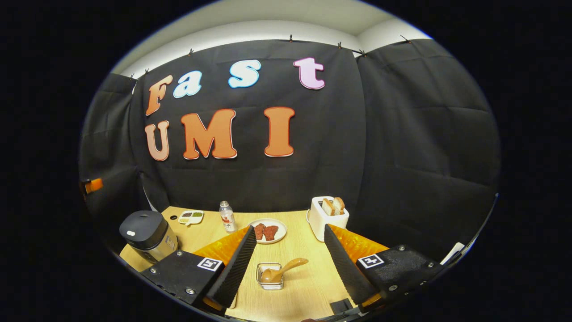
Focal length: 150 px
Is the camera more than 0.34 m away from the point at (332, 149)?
yes
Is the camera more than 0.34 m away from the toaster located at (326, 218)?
yes
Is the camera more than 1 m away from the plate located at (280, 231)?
no
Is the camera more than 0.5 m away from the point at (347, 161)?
yes
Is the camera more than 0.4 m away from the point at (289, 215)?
yes
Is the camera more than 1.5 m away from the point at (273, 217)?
no
